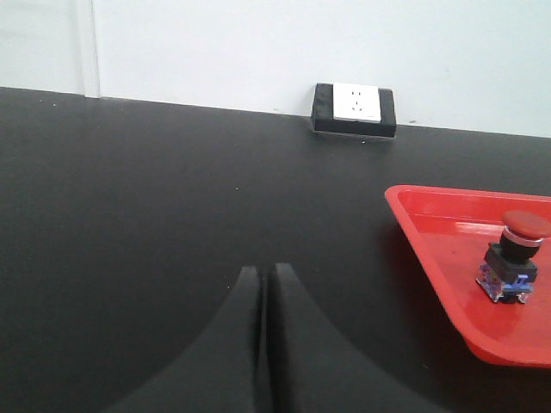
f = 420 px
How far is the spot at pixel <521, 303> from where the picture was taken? Roughly 37.8 cm from the viewpoint.
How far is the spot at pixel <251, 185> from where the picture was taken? Roughly 55.2 cm from the viewpoint.
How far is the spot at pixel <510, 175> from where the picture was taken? Roughly 66.6 cm from the viewpoint.
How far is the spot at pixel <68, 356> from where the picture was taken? Roughly 29.0 cm from the viewpoint.
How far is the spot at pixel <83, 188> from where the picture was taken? Roughly 50.3 cm from the viewpoint.
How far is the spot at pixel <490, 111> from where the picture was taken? Roughly 84.9 cm from the viewpoint.
